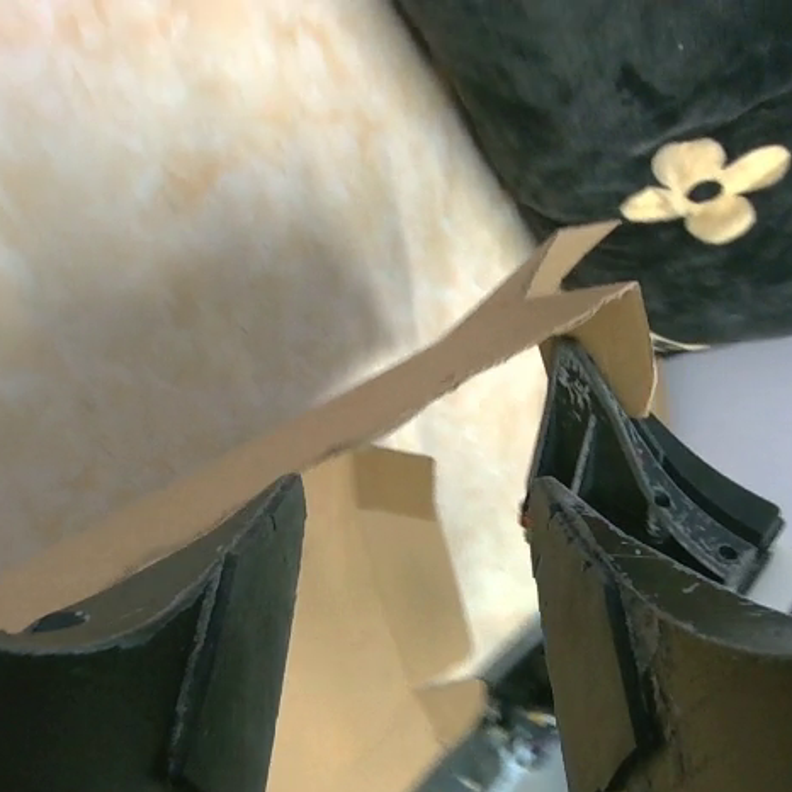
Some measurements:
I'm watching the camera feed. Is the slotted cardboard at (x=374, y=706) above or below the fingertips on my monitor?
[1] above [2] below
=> 2
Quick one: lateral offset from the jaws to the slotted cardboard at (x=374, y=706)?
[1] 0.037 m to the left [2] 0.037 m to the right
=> 1
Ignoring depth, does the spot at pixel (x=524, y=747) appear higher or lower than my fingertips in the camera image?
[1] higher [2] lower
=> 2
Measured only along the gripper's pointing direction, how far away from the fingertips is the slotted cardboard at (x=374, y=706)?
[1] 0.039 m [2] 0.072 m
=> 2
